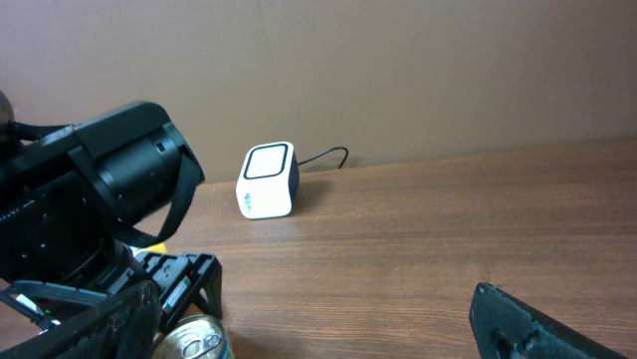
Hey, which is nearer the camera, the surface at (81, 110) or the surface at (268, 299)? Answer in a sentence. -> That would be the surface at (268, 299).
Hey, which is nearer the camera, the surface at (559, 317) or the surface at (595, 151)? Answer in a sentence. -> That would be the surface at (559, 317).
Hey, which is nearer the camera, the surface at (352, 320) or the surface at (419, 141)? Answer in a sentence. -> That would be the surface at (352, 320).
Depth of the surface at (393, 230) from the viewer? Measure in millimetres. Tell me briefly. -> About 431 mm.
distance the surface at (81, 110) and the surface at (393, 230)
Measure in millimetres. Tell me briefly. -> About 741 mm.
